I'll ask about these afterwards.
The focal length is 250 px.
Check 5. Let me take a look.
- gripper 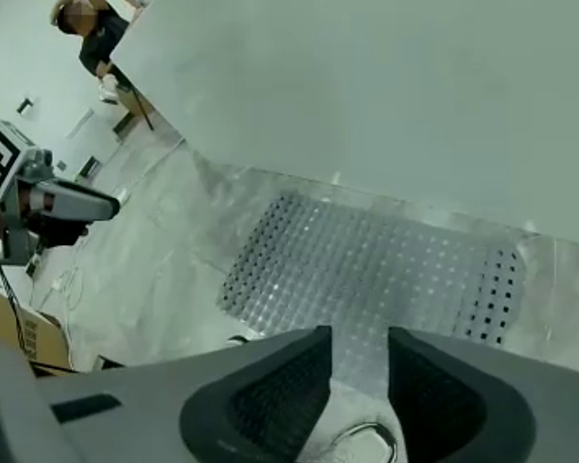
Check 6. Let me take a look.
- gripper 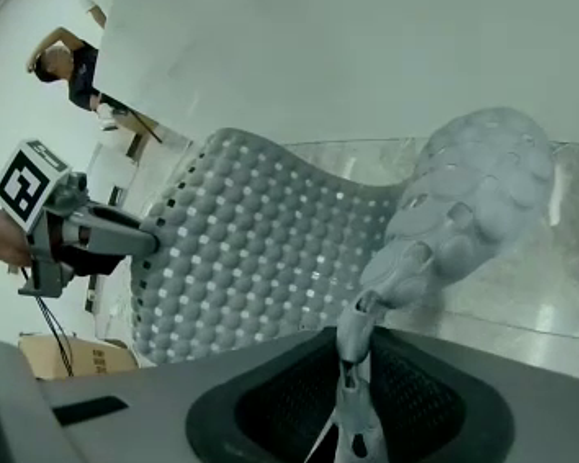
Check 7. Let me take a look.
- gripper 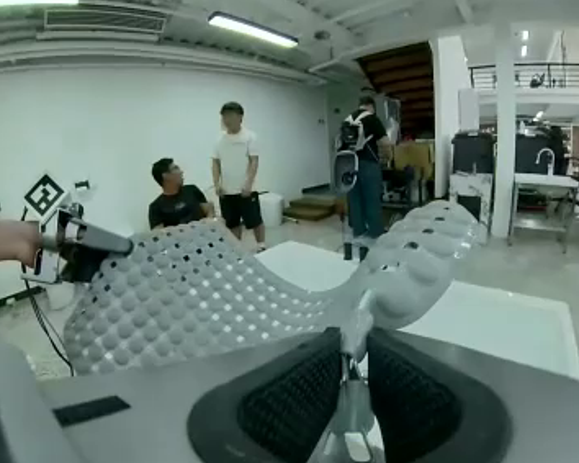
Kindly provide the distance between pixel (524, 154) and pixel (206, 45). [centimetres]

478.0 cm

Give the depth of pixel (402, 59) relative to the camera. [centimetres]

315.5 cm

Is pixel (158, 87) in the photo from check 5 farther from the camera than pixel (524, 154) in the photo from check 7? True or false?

false

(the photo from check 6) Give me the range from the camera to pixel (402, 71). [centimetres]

29.9 cm

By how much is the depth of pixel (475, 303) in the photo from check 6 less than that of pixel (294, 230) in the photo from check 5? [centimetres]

33.4 cm

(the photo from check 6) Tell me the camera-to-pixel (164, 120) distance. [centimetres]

89.8 cm

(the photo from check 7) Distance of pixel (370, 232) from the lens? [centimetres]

290.5 cm

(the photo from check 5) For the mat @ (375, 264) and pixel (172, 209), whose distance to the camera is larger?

pixel (172, 209)

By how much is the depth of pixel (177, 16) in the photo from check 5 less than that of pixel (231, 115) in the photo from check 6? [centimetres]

29.8 cm

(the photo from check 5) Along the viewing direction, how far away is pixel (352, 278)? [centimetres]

51.9 cm

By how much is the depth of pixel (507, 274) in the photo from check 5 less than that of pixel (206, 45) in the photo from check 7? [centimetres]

299.0 cm

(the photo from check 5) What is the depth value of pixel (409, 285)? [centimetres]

44.7 cm

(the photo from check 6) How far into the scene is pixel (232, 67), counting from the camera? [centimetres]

44.6 cm

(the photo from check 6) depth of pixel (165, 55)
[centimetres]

45.6 cm

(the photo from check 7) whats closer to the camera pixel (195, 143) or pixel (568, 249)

pixel (568, 249)

